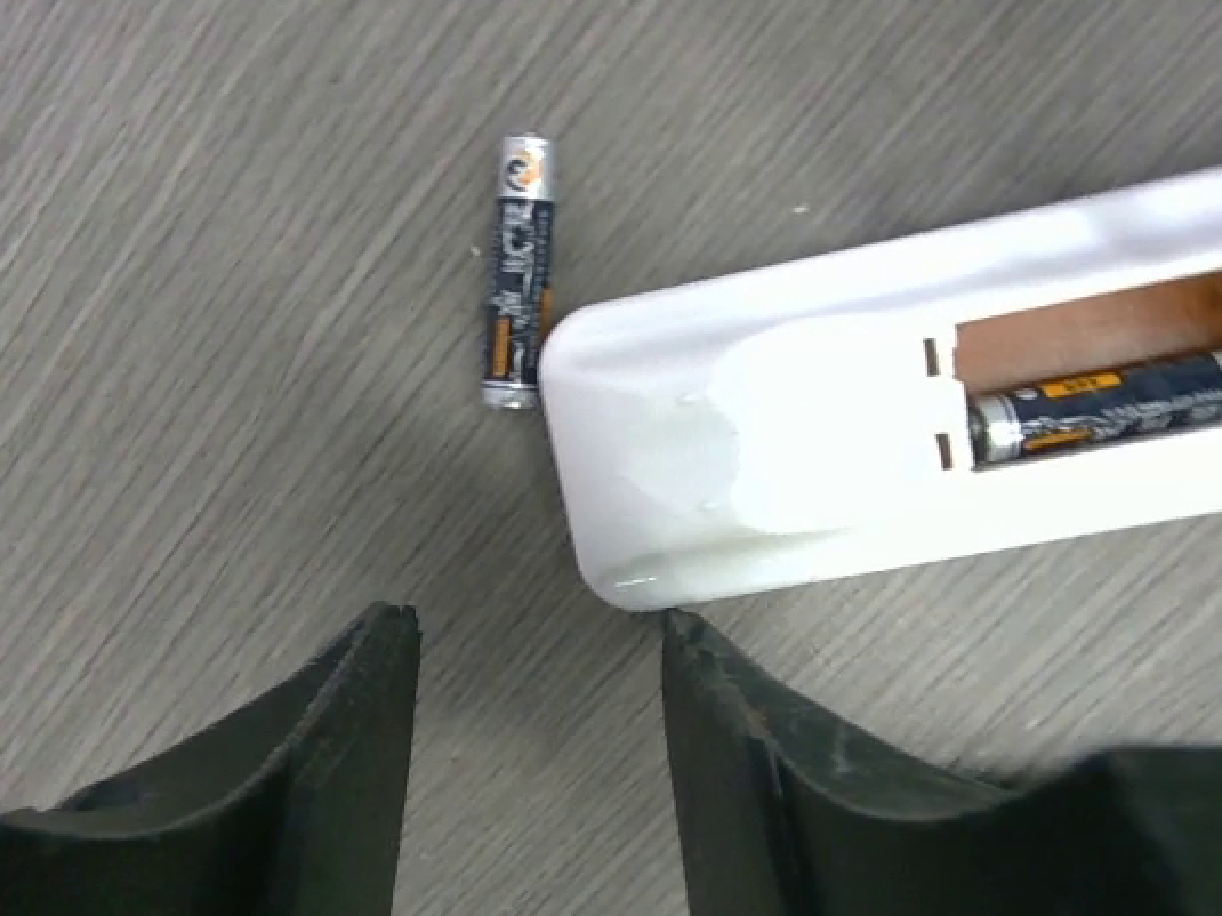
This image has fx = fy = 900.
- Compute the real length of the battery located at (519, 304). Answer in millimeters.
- 41 mm
